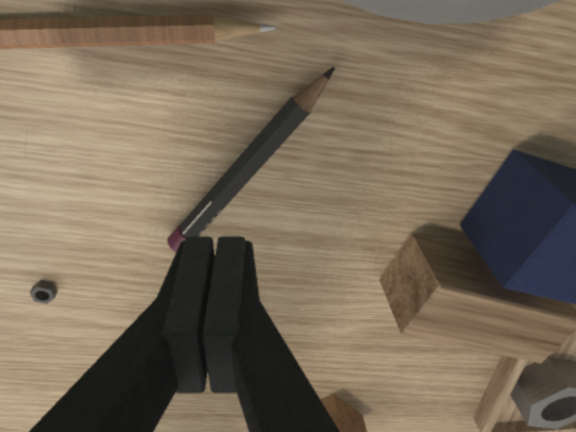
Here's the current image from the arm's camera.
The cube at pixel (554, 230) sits 5.2 in from the gripper's fingertips.
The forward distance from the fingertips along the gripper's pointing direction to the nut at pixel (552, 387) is 3.1 in.
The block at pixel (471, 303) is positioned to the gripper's right.
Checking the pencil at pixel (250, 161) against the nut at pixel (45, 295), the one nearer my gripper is the pencil.
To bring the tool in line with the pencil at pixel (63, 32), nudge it left.
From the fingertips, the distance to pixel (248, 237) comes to 4.2 in.
